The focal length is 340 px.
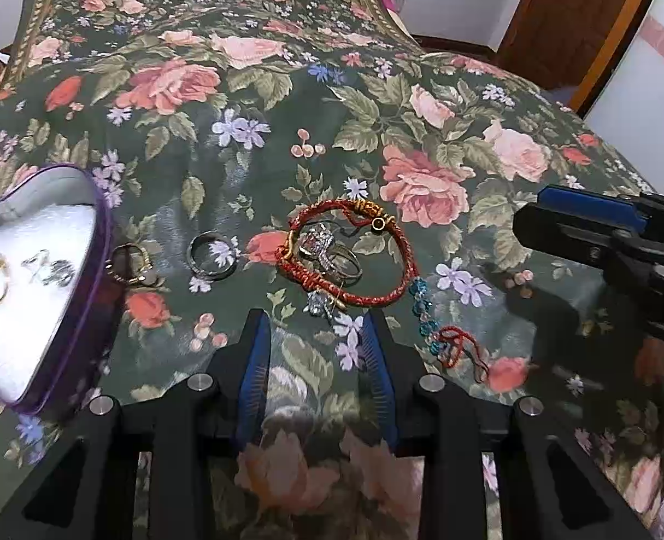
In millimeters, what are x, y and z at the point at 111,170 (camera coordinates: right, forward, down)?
(-109, 135, -47)

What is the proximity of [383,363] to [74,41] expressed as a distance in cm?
51.0

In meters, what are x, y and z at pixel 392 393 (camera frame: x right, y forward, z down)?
(0.015, 0.082, 0.032)

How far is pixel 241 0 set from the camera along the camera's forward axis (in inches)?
15.55

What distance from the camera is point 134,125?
137 millimetres

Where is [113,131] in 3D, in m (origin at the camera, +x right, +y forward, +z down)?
(-0.112, 0.134, -0.068)

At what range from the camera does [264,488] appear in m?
0.098

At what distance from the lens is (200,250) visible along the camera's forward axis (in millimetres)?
140

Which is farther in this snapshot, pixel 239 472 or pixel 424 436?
pixel 239 472

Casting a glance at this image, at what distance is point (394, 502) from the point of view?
4.04 inches

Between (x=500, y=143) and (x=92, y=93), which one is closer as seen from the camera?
(x=92, y=93)

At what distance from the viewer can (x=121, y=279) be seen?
0.120 metres

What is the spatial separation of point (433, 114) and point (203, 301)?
17.7 centimetres

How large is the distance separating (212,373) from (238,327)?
41 millimetres

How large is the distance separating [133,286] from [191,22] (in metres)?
0.292

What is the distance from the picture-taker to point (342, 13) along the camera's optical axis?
501 mm

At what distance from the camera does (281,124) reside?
15.9cm

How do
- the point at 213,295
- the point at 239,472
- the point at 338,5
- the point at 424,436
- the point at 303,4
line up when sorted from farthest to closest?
the point at 338,5
the point at 303,4
the point at 213,295
the point at 239,472
the point at 424,436

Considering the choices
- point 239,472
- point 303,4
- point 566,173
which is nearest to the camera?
point 239,472

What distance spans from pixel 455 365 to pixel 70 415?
15.8cm

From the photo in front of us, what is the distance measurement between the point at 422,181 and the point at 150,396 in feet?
0.558

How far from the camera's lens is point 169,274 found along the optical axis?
13.1 cm

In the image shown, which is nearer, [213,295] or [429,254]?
[213,295]
